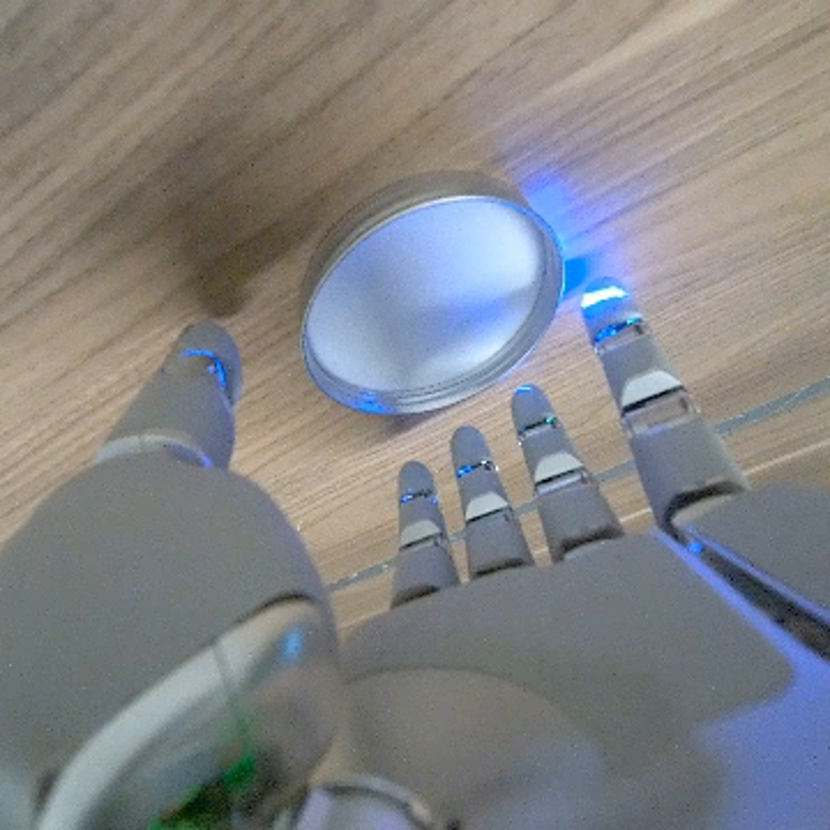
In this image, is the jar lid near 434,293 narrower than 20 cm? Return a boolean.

True

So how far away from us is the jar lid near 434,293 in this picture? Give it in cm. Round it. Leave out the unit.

16

